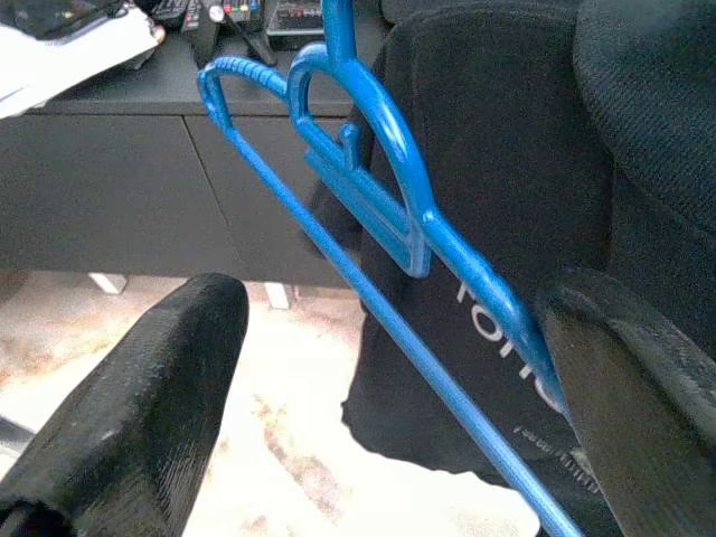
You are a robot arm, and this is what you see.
which is deeper the point at (239, 414) or the point at (685, 199)

point at (239, 414)

What's the depth of the point at (239, 26) in this frame in centimeters? Round it. Just the number.

54

Give me the range from the camera to the point at (39, 53). I need it in centimeters. Round it. Just the number.

50

Is the point at (276, 436) or the point at (396, 148) the nearer one?

point at (396, 148)

How far into the scene is the point at (267, 425), counting from the camera in centimeters? Round it. Just the number.

85

The point at (239, 26) is how far from the point at (39, 53) in centimeters? Round it. Just the number.

22

Between the point at (267, 425) and the point at (685, 199), what's the distance in centimeters? Round it. Just the number.

83

The point at (396, 148) and the point at (239, 414): distance in centimeters? Round it. Just the number.

85

